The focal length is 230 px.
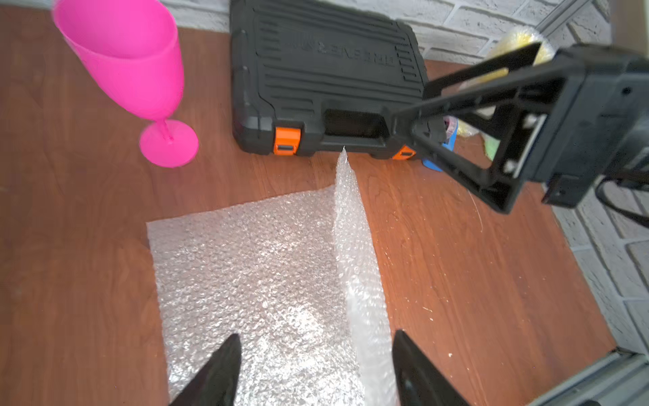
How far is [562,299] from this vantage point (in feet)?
1.490

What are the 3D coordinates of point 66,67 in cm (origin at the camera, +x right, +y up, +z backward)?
(-36.2, 18.9, -32.5)

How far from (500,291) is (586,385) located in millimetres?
192

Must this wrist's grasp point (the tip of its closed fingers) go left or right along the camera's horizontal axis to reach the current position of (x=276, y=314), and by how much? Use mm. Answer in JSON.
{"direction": "left", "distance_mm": 58}

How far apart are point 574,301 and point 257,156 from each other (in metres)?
0.676

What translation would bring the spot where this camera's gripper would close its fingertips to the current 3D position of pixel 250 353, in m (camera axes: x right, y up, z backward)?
(-0.086, -0.117, -0.185)

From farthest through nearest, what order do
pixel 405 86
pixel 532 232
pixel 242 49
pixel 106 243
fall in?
1. pixel 532 232
2. pixel 405 86
3. pixel 242 49
4. pixel 106 243

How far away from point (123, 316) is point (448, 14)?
31.39 inches

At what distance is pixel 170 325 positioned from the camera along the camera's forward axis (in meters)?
0.267

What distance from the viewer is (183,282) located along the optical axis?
11.15 inches

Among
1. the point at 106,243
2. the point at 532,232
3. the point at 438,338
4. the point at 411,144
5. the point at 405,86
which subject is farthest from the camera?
the point at 532,232

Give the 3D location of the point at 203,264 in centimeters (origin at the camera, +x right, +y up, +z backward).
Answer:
(-15.2, -6.9, -29.5)

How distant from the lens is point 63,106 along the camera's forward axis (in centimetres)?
30.8

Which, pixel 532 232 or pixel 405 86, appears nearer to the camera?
pixel 405 86

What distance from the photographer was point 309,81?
0.342 m

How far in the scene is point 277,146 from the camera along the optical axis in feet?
1.106

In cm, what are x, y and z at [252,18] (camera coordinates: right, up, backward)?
(-10.4, 27.3, -35.1)

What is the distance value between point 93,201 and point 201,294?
173mm

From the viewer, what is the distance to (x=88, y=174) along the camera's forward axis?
29.2 cm

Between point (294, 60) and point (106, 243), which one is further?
point (294, 60)

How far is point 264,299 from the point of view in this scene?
0.302 metres

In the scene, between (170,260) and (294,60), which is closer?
(170,260)

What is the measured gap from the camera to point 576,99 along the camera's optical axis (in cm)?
11.1

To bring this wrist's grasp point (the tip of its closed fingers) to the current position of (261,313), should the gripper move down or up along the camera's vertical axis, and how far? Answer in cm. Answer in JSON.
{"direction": "down", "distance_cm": 7.9}

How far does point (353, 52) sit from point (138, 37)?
30.3cm

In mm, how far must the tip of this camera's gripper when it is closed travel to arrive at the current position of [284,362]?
237

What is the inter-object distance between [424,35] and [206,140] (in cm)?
57.0
